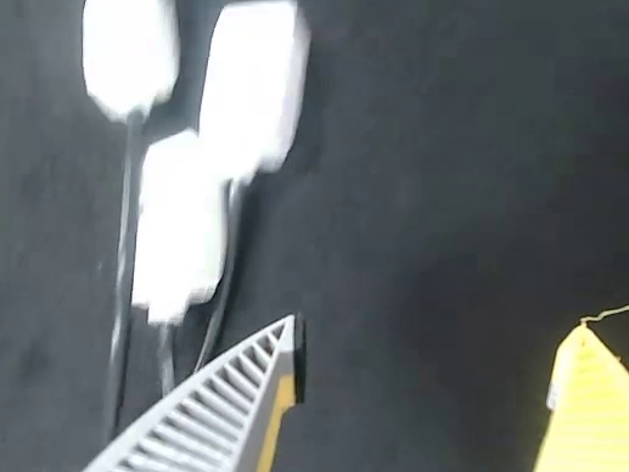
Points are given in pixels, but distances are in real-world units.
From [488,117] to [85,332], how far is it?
0.539ft

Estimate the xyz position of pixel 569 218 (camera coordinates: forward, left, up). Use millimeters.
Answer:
(173, -80, 6)

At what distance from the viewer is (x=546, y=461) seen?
91 millimetres

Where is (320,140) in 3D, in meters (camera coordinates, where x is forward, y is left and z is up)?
(0.203, -0.002, 0.035)

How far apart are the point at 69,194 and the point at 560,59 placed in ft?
0.63

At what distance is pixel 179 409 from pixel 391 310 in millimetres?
96

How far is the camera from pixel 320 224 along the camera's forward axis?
0.19 m

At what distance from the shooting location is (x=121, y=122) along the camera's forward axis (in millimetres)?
232

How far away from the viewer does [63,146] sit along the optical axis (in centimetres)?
23.7

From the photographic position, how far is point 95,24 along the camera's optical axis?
0.726ft

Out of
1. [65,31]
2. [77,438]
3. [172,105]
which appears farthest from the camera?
[65,31]

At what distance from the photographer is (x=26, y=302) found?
0.720 feet

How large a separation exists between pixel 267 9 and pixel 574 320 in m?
0.16

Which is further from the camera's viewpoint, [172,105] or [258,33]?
[172,105]

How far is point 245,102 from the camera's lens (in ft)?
0.64

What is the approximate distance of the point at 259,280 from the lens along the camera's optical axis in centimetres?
19.5

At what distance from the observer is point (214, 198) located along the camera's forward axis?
194mm

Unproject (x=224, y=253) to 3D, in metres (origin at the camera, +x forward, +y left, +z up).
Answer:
(0.195, 0.032, -0.006)

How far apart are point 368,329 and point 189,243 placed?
6.5cm

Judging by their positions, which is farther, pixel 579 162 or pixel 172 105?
pixel 172 105

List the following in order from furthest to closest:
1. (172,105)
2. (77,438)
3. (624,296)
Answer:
(172,105) > (77,438) > (624,296)

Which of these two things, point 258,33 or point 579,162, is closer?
point 579,162
